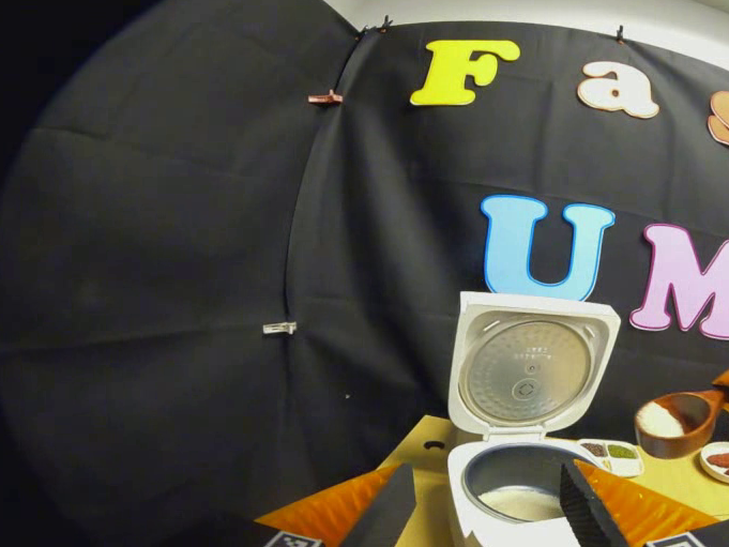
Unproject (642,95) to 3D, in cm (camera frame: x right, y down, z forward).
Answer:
(67.8, -61.2, 59.2)

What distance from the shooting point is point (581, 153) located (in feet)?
2.24

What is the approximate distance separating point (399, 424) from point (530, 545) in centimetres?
74.0

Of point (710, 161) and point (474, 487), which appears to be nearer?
point (474, 487)

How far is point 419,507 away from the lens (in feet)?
1.49

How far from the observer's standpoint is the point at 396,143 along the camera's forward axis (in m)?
0.89

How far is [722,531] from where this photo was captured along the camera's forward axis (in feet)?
0.08

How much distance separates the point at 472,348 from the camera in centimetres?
42.6

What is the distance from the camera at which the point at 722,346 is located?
47.7cm

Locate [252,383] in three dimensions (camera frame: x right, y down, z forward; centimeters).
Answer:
(-31.9, 30.9, 84.2)

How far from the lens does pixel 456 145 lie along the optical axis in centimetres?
81.2

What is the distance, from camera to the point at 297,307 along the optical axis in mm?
962

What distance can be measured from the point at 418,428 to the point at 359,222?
0.63m

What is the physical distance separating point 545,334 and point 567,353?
54mm

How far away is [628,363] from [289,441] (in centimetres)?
100.2

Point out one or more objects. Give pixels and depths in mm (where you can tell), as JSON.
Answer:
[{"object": "rice cooker", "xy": [526, 519]}, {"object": "sectioned dish", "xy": [609, 451], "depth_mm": 524}]

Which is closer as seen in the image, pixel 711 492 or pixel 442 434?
pixel 711 492
